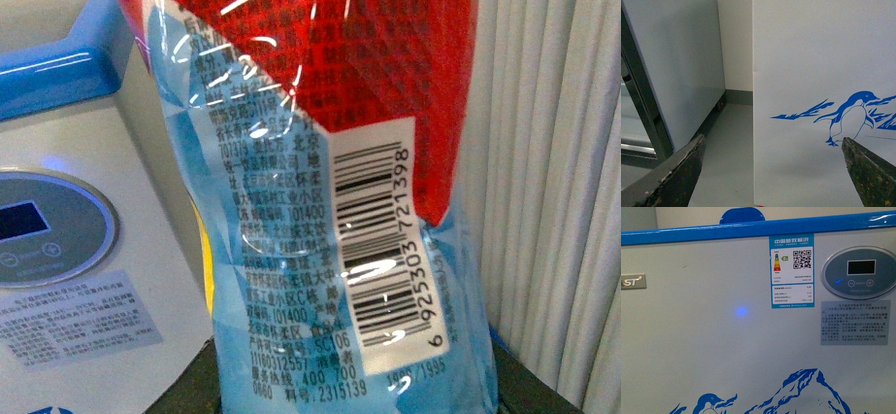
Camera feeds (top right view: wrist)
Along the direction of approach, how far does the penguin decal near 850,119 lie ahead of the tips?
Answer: About 193mm.
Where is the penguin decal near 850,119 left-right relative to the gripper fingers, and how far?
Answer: 168mm to the right.
